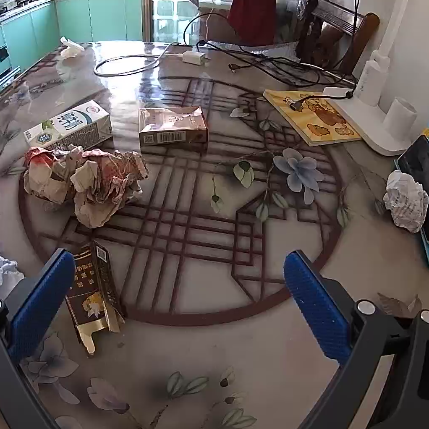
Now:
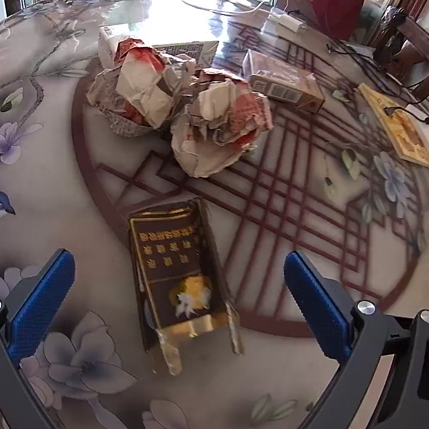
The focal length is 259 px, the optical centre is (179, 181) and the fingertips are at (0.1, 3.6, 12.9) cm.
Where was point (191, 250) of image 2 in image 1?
[94, 275]
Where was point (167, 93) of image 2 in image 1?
[59, 180]
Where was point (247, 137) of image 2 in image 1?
[113, 194]
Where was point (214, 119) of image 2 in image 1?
[86, 189]
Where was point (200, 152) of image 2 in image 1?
[95, 210]
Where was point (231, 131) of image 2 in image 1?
[105, 191]
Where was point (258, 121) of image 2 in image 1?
[116, 181]
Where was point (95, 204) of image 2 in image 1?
[41, 260]
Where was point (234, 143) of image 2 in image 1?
[108, 199]
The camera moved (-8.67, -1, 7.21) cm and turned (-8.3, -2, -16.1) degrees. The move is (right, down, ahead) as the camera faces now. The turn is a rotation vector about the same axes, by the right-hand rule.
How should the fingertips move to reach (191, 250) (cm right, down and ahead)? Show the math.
In image 1: (94, 275)
Lens distortion: too large to triangulate
Estimated depth ≈ 13.7 cm
Right of the camera ≈ 0.6 cm
Down from the camera ≈ 3.8 cm
Offset = (right, down, depth) − fingertips = (0.6, 3.8, 13.7) − (0.1, 3.6, 12.9) = (0.5, 0.2, 0.8) cm
Is that point where the fingertips would close? maybe
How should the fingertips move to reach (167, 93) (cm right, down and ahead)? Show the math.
In image 1: (59, 180)
Lens distortion: too large to triangulate
Estimated depth ≈ 14.8 cm
Right of the camera ≈ -0.7 cm
Down from the camera ≈ -5.2 cm
Offset = (right, down, depth) − fingertips = (-0.7, -5.2, 14.8) − (0.1, 3.6, 12.9) = (-0.8, -8.8, 1.9) cm
Is that point where the fingertips would close? no
